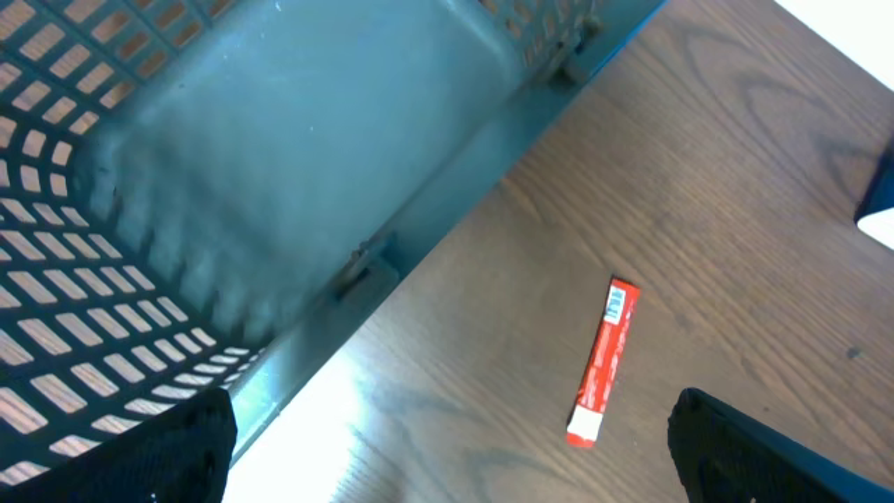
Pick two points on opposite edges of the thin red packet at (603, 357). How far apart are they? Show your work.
True size ~ 16.2 cm
Edges: (577, 446), (627, 282)
Apparent size = sqrt((627 - 577)**2 + (446 - 282)**2) = 171 px
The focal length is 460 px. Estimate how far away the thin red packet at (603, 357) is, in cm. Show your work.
Distance from the camera = focal length * true size / apparent size = 460 * 16.2 / 171 = 43.6 cm
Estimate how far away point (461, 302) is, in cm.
42.2
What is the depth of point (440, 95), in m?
0.428
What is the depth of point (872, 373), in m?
0.456
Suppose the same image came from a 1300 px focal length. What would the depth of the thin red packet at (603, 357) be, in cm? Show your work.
Distance from the camera = focal length * true size / apparent size = 1300 * 16.2 / 171 = 123.2 cm
